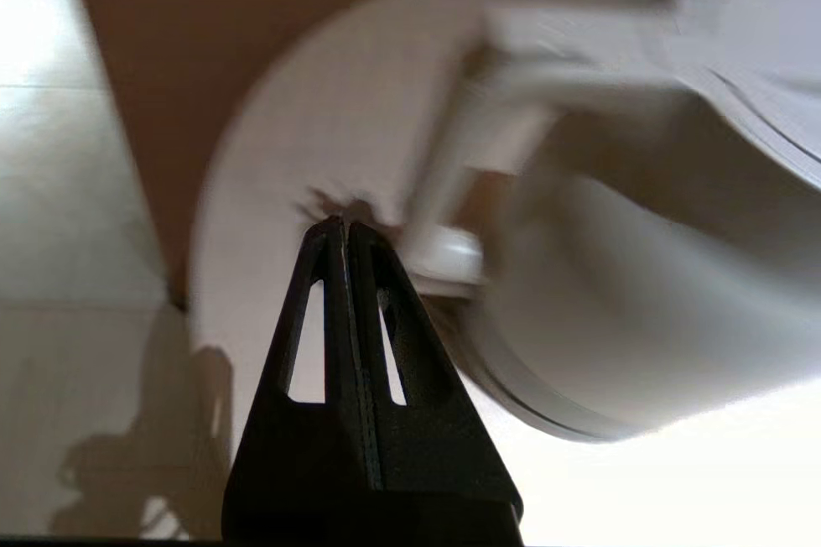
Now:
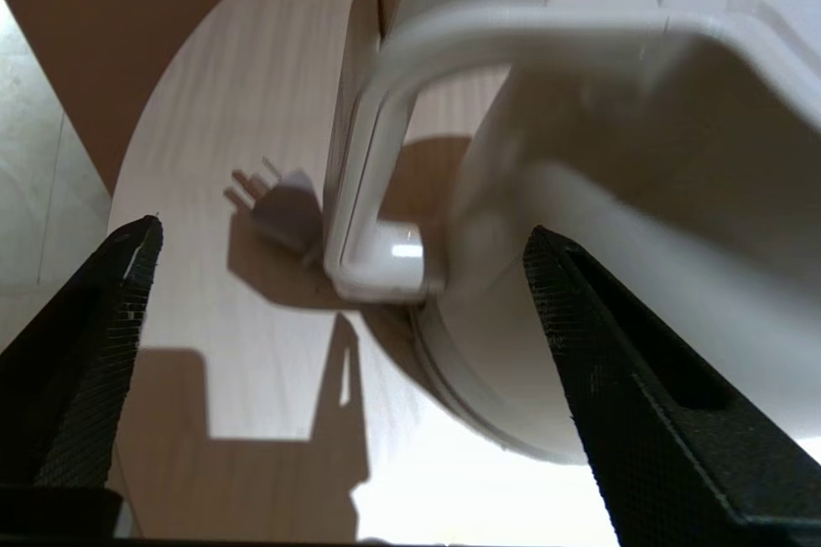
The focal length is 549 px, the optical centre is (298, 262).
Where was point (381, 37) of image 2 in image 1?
[473, 81]
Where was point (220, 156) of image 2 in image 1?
[291, 176]
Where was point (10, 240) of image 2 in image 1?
[44, 259]
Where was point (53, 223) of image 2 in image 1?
[85, 245]
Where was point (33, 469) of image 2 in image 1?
on the gripper
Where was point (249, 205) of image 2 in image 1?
[319, 216]
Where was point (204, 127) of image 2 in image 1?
[279, 152]
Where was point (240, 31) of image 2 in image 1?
[309, 75]
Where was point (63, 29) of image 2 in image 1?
[134, 66]
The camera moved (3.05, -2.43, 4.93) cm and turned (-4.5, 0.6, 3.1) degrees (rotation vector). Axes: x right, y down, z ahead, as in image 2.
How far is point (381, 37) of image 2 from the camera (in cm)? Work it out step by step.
In image 1: (473, 81)
Lens distortion: small
With the camera's turn undone = (473, 81) rotated by (4.5, -0.6, -3.1) degrees = (460, 23)
Parallax in x = 460 - 381 = 79 px
Pixels from centre = 460 - 298 = 162 px
Depth = (focal length · move right - pixels from centre · move ahead) / parallax = (549 · 3.05 - 162 · 4.93) / 79 = (1674.45 - 798.66) / 79 = 875.79 / 79 = 11.1 cm
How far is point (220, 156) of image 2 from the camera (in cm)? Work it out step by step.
In image 1: (291, 176)
Lens distortion: small
With the camera's turn undone = (291, 176) rotated by (4.5, -0.6, -3.1) degrees = (279, 132)
Parallax in x = 279 - 220 = 59 px
Pixels from centre = 279 - 298 = -19 px
Depth = (focal length · move right - pixels from centre · move ahead) / parallax = (549 · 3.05 - (-19) · 4.93) / 59 = (1674.45 - (-93.67)) / 59 = 1768.12 / 59 = 30.0 cm
